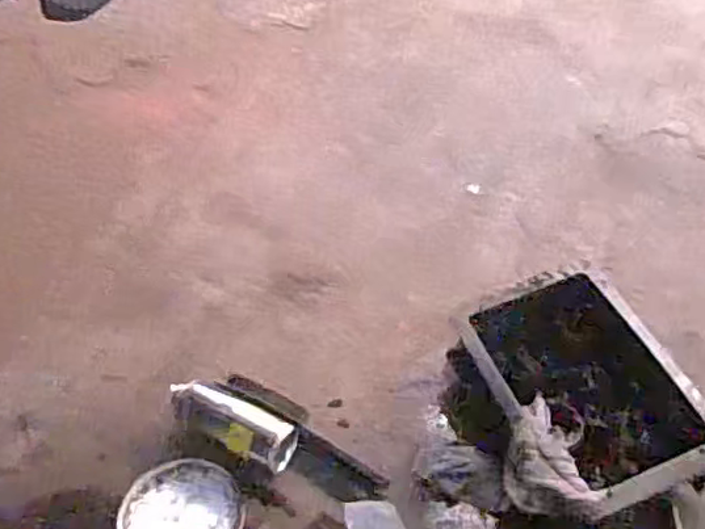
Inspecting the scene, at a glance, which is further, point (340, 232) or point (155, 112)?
point (155, 112)

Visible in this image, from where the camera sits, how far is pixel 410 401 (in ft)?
3.44

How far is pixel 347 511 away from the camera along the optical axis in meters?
0.94

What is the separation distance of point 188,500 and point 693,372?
0.69 meters

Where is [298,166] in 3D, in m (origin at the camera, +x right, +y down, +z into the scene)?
(-0.092, -0.168, 1.367)

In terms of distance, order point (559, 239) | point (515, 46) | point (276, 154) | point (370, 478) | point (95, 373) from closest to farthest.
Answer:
point (370, 478) < point (95, 373) < point (559, 239) < point (276, 154) < point (515, 46)

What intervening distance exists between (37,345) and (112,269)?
16.5 cm

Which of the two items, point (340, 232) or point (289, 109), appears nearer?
point (340, 232)

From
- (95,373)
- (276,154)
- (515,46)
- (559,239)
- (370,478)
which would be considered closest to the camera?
(370,478)

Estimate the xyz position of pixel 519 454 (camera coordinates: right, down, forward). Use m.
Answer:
(0.187, 0.214, 0.864)

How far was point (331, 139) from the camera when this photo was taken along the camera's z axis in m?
1.40

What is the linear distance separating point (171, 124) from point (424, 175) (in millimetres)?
477

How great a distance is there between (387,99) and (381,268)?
1.333ft

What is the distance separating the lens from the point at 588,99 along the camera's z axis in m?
1.42

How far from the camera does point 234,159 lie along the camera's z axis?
137.9cm

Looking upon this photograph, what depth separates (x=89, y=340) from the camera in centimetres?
113.9

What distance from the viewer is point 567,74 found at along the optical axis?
1472mm

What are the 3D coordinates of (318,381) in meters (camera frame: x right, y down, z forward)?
(-0.048, 0.164, 1.088)

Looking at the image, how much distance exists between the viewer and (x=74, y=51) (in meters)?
1.63

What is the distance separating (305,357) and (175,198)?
38.4 cm

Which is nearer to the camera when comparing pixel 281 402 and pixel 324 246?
pixel 281 402

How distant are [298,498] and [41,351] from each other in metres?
0.45

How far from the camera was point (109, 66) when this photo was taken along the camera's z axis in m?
1.61
